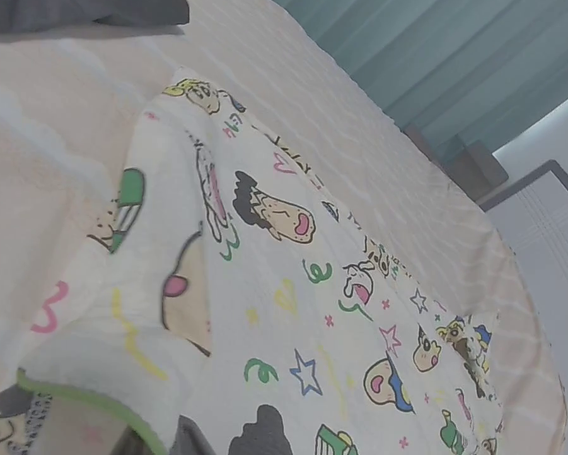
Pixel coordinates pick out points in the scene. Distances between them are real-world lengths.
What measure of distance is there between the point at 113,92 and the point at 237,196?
0.096 metres

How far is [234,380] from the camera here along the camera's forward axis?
0.115 metres

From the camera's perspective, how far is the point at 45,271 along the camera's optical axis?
3.46 inches

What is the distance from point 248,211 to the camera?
0.186m

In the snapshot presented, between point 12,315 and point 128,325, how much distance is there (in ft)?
0.124

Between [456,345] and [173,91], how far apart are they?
38.2 centimetres

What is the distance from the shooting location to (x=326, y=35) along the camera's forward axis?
1316 mm

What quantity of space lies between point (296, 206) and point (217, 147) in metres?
0.064

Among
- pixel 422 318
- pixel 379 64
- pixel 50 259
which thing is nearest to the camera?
pixel 50 259

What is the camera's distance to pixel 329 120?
477mm

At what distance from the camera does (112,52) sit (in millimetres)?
188

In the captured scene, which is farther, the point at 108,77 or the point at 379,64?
the point at 379,64

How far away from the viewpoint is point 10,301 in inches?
2.93

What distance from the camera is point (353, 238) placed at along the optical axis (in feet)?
0.859

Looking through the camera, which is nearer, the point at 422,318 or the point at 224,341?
the point at 224,341

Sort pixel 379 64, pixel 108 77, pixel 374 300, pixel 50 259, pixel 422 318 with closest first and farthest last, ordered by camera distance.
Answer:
pixel 50 259 < pixel 108 77 < pixel 374 300 < pixel 422 318 < pixel 379 64

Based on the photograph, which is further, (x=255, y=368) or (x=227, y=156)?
(x=227, y=156)

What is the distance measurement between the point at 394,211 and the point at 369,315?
0.274 m

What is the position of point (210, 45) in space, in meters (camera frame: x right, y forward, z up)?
(-0.067, 0.325, 0.197)

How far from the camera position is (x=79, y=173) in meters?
0.119

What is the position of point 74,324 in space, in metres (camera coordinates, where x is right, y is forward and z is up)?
(-0.063, 0.083, -0.031)

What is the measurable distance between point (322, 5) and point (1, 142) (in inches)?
57.45

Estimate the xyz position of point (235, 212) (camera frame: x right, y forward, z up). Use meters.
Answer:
(-0.026, 0.176, 0.008)
